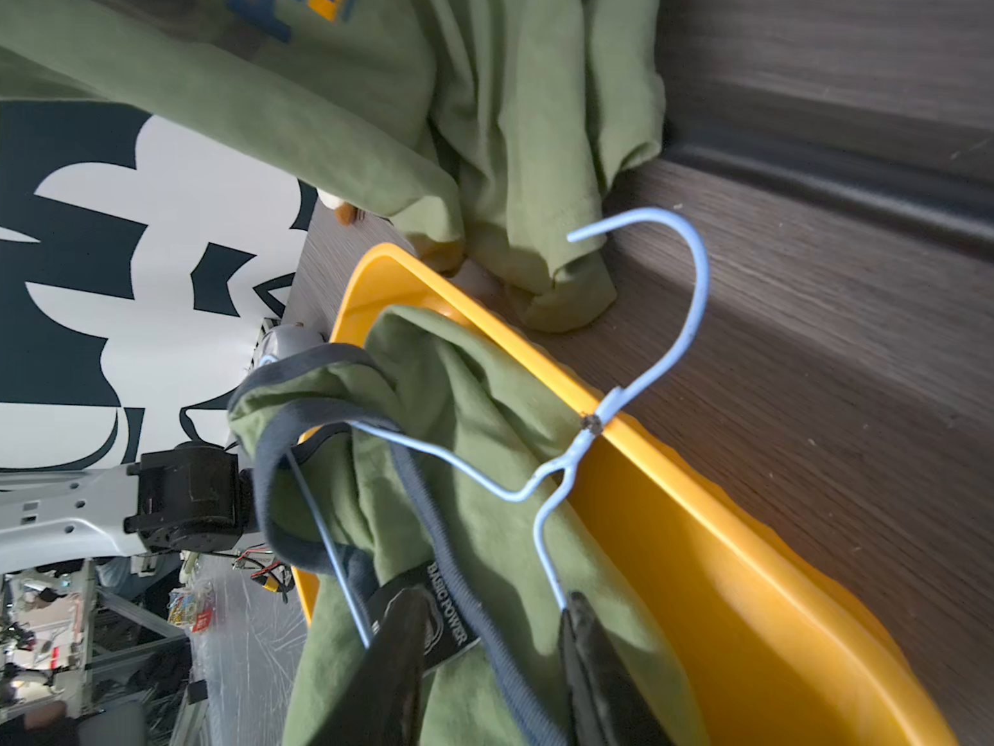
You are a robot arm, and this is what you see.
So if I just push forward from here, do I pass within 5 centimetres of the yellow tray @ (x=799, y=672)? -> no
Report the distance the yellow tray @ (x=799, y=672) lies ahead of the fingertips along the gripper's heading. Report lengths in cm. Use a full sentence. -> Projected onto the approach axis, the distance from the fingertips to the yellow tray @ (x=799, y=672) comes to 3.0 centimetres.
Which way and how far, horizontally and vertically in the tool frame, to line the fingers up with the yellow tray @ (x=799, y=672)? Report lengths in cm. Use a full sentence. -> To line the gripper up with the yellow tray @ (x=799, y=672) in its own frame, it should move 10.5 centimetres to the right and 7.3 centimetres down.
